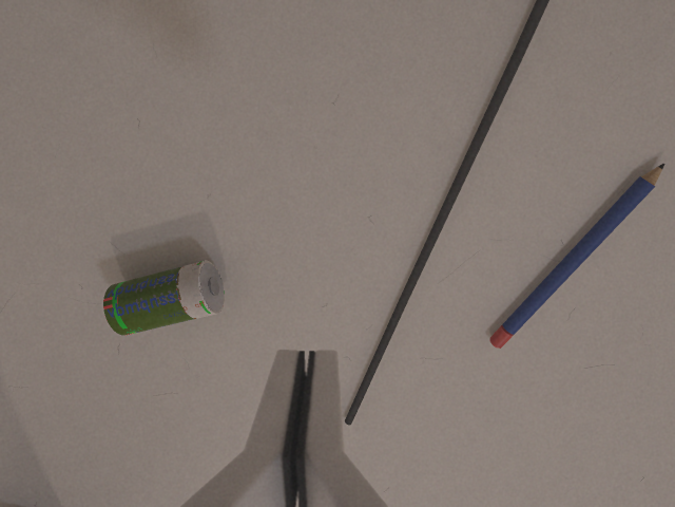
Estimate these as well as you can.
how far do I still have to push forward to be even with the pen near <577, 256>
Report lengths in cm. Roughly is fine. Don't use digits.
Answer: eleven centimetres
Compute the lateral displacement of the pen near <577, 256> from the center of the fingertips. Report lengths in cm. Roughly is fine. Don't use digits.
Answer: eleven centimetres right
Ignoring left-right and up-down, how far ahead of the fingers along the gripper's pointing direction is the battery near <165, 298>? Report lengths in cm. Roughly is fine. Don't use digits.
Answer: ten centimetres
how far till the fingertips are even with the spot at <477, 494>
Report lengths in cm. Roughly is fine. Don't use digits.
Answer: twelve centimetres
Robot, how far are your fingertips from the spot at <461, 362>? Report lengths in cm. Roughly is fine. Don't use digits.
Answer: seventeen centimetres
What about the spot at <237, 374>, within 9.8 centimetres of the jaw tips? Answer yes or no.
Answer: no
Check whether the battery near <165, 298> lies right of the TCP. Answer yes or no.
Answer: no
